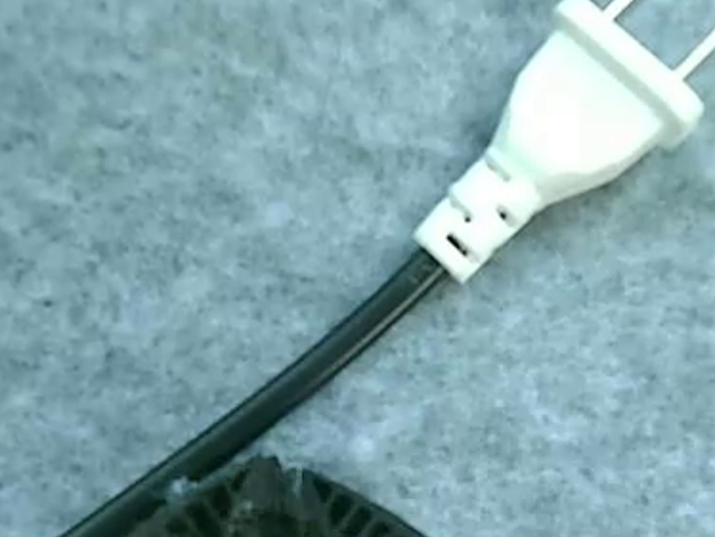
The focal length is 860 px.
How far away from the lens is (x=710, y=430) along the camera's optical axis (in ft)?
0.424

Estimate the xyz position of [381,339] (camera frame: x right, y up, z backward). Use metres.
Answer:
(0.004, -0.011, -0.129)

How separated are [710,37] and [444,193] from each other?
4.8 cm

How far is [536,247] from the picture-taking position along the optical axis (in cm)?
13.2

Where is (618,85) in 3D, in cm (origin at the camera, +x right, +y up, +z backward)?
(3.6, 2.5, -11.9)

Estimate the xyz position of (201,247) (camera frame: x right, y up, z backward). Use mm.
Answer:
(-23, 3, -130)

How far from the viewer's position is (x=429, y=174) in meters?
0.133

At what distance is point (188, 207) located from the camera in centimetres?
13.1

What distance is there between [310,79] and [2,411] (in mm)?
68

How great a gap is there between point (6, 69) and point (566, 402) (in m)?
0.099

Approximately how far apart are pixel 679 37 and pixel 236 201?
7.4 cm

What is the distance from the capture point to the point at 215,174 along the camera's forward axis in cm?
13.2

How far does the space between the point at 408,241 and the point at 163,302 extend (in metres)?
0.038

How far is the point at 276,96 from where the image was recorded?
134mm

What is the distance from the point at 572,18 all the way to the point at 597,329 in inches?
1.78

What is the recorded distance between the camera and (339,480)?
0.411 feet

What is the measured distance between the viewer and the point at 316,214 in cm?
13.2

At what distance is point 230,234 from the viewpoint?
0.131 metres
